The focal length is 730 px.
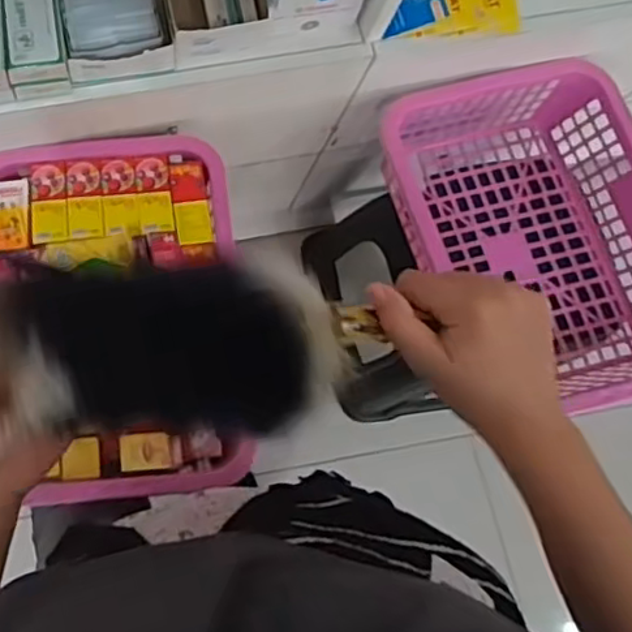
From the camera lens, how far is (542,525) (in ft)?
1.530

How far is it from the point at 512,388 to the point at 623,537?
0.314ft

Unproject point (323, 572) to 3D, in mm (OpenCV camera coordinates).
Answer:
(-1, 104, 341)

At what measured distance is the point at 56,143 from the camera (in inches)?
33.82

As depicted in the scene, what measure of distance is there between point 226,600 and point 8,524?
149 millimetres

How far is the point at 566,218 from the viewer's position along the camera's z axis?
109.8cm

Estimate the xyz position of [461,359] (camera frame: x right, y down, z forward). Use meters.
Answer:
(0.074, 0.019, 0.434)

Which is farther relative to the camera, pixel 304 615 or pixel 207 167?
pixel 207 167

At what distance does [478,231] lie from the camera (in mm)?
1074

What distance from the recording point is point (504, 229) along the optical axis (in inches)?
42.53

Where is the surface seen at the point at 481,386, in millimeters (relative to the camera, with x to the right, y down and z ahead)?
(84, 33, 437)

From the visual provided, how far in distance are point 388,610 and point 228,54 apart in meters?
0.651

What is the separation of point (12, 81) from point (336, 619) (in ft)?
1.995

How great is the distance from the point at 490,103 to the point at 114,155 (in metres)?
0.519

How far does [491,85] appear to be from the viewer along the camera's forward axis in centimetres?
100.7

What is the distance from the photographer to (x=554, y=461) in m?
0.455

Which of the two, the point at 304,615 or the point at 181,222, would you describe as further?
the point at 181,222

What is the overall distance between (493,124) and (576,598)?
0.750 metres

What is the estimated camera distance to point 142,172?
2.853 feet

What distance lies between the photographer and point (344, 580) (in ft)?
1.109
